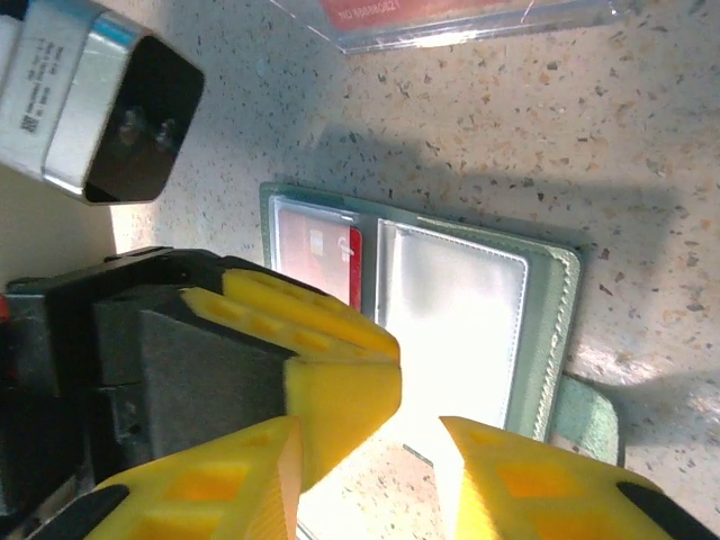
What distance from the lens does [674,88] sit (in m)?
0.101

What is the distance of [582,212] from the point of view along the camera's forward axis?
0.401ft

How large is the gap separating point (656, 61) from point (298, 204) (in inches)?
5.41

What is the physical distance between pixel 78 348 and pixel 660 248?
14.4 cm

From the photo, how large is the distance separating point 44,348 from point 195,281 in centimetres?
5.1

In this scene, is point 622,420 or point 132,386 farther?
point 622,420

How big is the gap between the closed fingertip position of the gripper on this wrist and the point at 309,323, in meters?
0.052

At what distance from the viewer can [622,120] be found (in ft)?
0.361

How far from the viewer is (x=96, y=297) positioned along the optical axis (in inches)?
4.28

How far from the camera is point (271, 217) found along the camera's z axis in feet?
0.714

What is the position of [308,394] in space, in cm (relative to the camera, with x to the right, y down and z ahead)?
(-1.2, 2.7, 9.8)

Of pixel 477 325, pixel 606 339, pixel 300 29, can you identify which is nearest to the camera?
pixel 606 339

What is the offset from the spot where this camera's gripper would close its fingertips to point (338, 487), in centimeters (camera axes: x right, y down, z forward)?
(-1.5, 8.9, 16.1)

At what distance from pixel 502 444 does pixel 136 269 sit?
0.355 ft

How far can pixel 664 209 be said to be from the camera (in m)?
0.108

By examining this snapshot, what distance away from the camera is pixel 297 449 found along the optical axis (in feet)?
0.283

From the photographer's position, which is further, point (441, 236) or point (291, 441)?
point (441, 236)

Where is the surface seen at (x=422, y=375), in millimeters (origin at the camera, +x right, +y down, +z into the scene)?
(24, 40, 174)

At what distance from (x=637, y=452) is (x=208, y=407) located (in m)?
0.120

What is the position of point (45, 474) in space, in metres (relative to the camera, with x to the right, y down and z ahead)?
(-0.071, 0.045, 0.099)

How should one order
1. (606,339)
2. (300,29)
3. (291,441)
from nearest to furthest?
(291,441), (606,339), (300,29)

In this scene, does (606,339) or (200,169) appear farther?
(200,169)

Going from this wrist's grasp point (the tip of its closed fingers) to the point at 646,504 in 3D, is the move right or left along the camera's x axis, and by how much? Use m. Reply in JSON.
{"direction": "right", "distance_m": 0.036}

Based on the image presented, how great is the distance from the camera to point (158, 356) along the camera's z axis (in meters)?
0.100

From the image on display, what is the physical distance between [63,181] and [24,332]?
3.5cm

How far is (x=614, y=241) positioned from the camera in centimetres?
11.8

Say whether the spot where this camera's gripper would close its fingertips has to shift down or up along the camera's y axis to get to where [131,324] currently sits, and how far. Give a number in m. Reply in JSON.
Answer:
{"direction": "up", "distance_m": 0.023}
